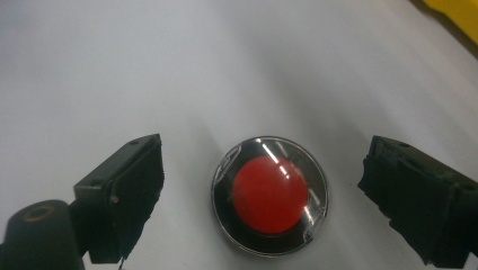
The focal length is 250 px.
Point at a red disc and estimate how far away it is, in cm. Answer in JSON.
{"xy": [270, 188], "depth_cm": 13.0}
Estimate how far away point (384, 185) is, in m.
0.079
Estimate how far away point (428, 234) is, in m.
0.062
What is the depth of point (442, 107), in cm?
15.0
